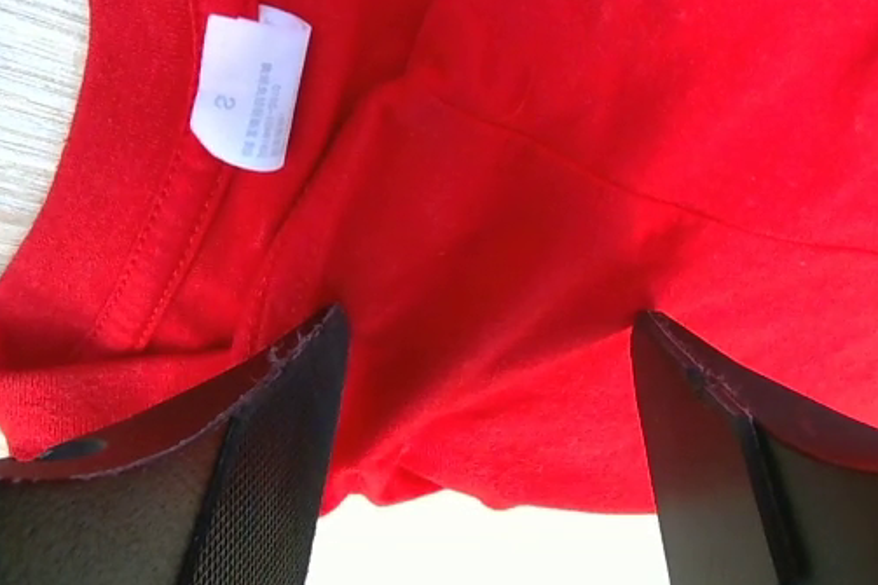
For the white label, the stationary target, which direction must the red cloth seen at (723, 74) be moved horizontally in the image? Left
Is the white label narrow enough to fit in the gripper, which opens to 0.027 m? Yes
